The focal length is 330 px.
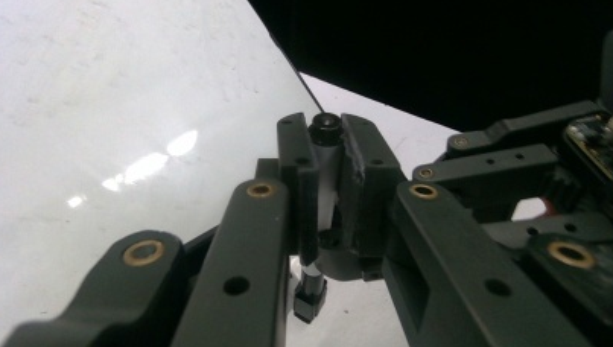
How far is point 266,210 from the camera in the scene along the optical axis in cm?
7.1

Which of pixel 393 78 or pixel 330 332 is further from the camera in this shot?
pixel 393 78

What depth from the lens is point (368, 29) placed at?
0.74m

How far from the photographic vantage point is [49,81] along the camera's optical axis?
163mm

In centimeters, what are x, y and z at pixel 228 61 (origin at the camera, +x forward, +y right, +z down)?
(23.5, -5.6, -8.0)

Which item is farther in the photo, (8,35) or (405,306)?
(8,35)

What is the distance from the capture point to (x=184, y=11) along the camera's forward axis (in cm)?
22.6

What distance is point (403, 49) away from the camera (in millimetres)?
738

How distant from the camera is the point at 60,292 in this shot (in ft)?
0.46

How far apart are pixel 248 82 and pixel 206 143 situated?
0.205 ft

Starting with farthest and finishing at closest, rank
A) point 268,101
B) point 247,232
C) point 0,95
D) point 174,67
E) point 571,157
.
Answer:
1. point 268,101
2. point 174,67
3. point 0,95
4. point 571,157
5. point 247,232

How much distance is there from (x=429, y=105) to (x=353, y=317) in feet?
2.13

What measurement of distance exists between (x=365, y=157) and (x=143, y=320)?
0.07 m

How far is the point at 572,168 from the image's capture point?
0.387 feet

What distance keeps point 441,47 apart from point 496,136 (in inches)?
26.09

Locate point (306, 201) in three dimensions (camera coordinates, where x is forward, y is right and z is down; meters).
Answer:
(0.087, 0.000, 0.007)

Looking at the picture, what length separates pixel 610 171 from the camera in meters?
0.11

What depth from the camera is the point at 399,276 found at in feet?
0.28

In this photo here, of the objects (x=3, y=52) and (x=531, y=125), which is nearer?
(x=531, y=125)

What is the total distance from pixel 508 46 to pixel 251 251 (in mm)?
783

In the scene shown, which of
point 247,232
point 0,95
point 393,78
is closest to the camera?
point 247,232

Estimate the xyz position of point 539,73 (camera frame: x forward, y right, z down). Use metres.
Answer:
(0.671, 0.471, -0.202)

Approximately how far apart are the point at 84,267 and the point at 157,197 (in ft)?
0.15
